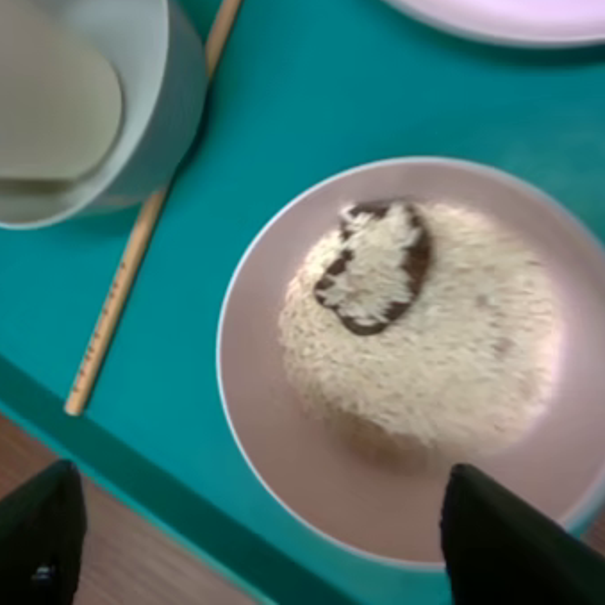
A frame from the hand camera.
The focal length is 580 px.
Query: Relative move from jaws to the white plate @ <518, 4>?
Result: It needs 8.5 cm right, 7.6 cm up and 14.1 cm forward.
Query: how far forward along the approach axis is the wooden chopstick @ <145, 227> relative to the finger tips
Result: 16.0 cm forward.
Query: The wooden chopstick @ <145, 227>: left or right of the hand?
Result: Pretty sure it's left.
